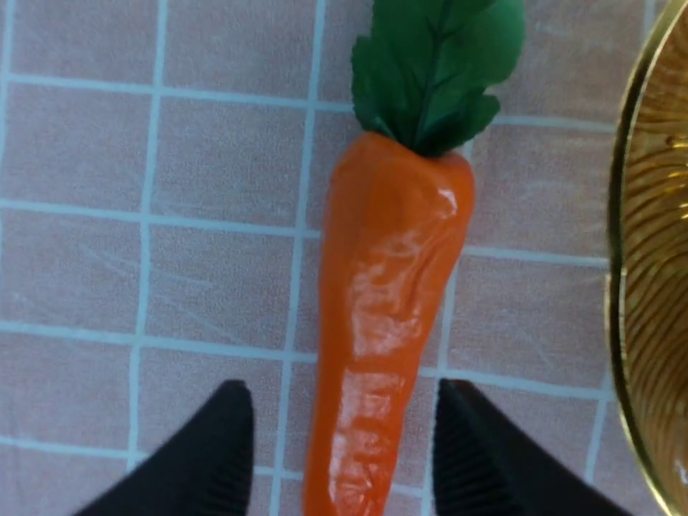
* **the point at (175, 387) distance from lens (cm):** 21.6
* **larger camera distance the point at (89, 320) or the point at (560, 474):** point at (89, 320)
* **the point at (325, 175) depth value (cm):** 21.1
